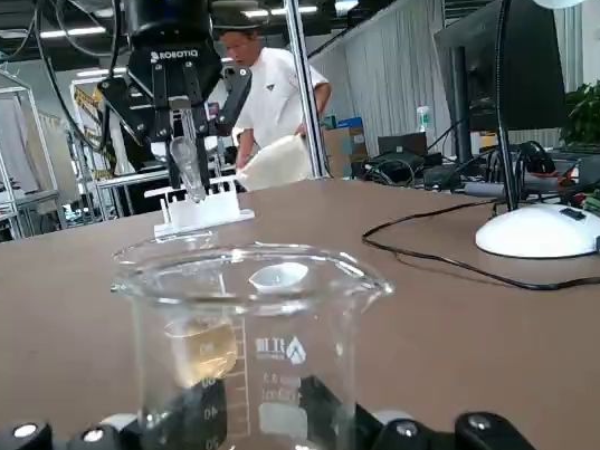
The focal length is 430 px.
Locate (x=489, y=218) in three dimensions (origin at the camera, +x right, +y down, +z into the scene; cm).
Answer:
(27.6, -1.0, 63.3)

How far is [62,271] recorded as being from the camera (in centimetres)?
74.7

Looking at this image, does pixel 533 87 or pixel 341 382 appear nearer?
pixel 341 382

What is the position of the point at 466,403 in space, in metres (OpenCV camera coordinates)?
(0.094, 0.102, 0.246)

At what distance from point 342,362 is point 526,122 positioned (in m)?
1.102

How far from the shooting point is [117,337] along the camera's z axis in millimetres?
420

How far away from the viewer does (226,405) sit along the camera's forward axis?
0.120 m

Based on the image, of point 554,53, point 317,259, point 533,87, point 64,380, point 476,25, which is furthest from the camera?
point 476,25

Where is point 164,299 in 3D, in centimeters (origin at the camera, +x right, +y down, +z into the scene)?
(-3.7, 2.1, 11.8)

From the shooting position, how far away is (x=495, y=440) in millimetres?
106

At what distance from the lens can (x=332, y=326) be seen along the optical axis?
4.87 inches

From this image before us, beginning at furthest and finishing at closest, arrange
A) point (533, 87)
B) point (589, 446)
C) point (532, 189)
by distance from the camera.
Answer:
point (533, 87), point (532, 189), point (589, 446)

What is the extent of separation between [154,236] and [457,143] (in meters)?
0.822

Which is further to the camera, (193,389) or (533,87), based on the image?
(533,87)

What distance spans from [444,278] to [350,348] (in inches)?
13.17

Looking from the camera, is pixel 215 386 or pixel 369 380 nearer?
pixel 215 386

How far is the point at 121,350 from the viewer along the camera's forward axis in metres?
0.390

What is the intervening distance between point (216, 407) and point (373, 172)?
3.723ft

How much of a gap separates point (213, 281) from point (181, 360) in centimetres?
5.5

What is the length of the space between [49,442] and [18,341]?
16.47 inches

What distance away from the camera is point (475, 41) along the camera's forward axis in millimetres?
1136

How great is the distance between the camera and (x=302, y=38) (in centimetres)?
144.9

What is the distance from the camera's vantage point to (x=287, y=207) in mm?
1024
